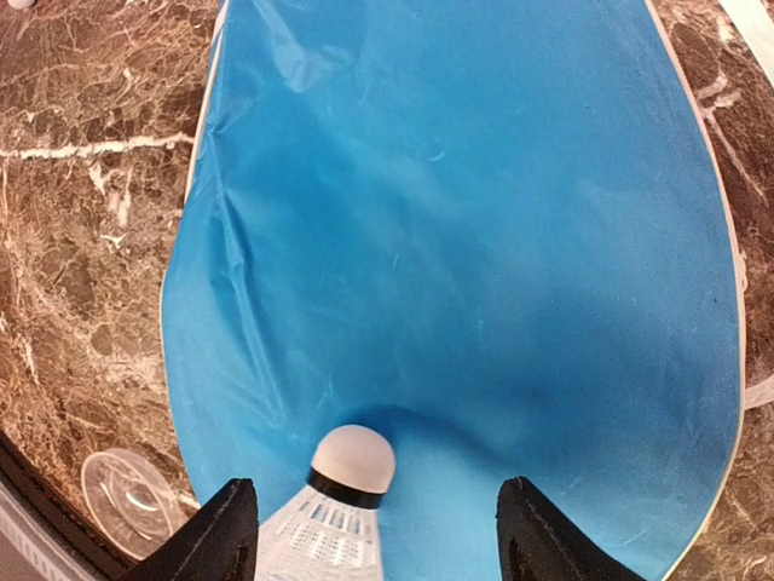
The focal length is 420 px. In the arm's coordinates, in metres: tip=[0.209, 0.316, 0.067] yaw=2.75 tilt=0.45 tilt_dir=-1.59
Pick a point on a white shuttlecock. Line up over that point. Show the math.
White shuttlecock: at (321, 535)
Where the gripper would land: (399, 438)
Offset right in the image ≈ -0.022 m
Offset up in the image ≈ -0.026 m
Image right, in the arm's axes = (cos(yaw), sin(yaw)) = (cos(2.75), sin(2.75)) = (-0.924, 0.382)
Image up, in the arm's axes = (-sin(yaw), cos(yaw)) = (-0.382, -0.924)
Move = offset right × image right + offset up × image up = -0.022 × (-0.924, 0.382) + (-0.026) × (-0.382, -0.924) = (0.030, 0.016) m
New position = tip + move = (0.209, 0.316) + (0.030, 0.016) = (0.239, 0.332) m
Length of the move = √(0.030² + 0.016²) = 0.034 m
Already lined up (within 0.02 m)? 0.034 ≥ 0.02, so no
